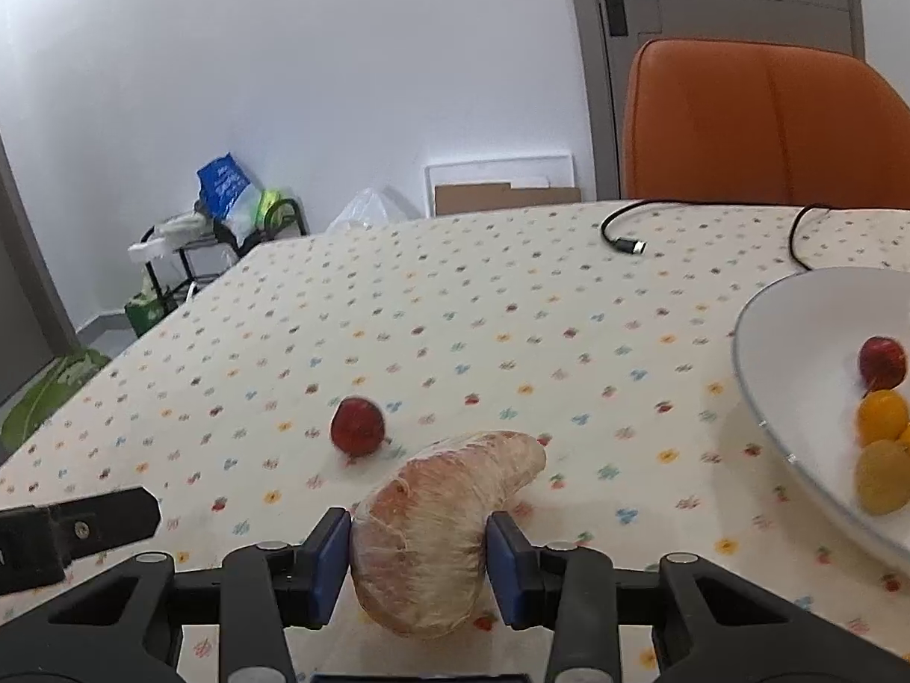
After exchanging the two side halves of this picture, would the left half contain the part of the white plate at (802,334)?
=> Yes.
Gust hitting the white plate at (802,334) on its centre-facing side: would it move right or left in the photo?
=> Right.
